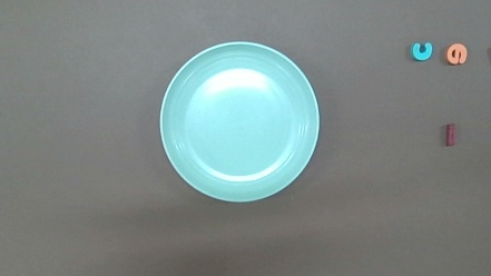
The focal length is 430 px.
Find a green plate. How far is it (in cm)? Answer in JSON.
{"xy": [241, 110], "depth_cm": 55.1}
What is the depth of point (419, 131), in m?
0.567
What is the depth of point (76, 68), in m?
0.545
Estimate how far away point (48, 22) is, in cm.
53.5
